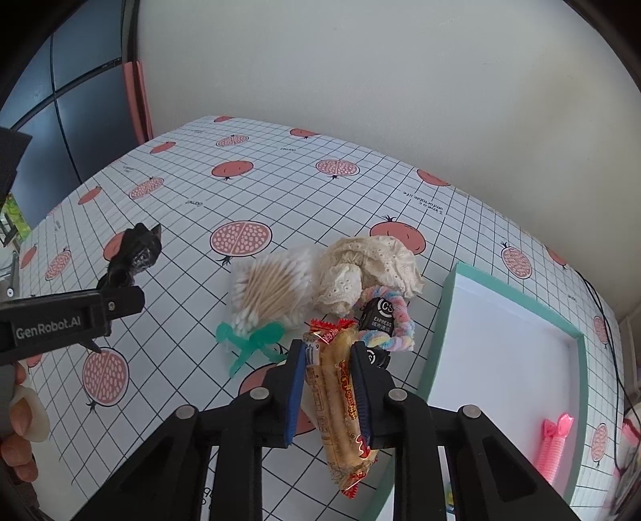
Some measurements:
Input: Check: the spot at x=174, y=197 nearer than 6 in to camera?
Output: no
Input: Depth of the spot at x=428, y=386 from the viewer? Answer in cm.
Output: 15.5 cm
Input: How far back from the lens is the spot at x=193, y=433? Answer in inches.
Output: 2.2 in
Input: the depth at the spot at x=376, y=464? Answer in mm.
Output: 141 mm
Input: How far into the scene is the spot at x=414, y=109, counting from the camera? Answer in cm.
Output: 37.5 cm
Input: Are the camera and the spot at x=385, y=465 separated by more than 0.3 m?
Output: no
